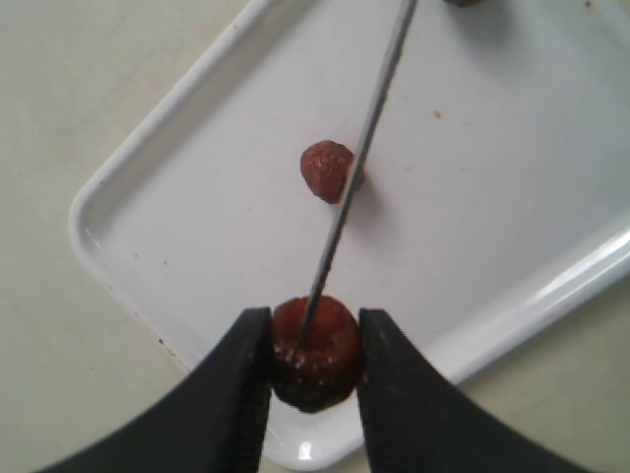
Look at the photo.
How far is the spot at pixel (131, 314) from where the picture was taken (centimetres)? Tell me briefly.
The distance between the lens and the spot at pixel (131, 314) is 26.3 cm.
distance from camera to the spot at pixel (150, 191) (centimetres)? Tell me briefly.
The distance between the lens and the spot at pixel (150, 191) is 24.3 cm.
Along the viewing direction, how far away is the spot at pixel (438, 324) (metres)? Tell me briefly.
From the lens, the spot at pixel (438, 324) is about 0.231 m away.
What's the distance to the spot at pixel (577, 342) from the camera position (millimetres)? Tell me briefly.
Seen from the camera, the spot at pixel (577, 342) lies at a depth of 219 mm.
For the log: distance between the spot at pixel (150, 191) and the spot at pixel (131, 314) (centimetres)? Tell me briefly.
From the spot at pixel (150, 191) to the spot at pixel (131, 314) it is 7.1 cm.
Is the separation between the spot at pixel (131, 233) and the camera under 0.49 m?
yes
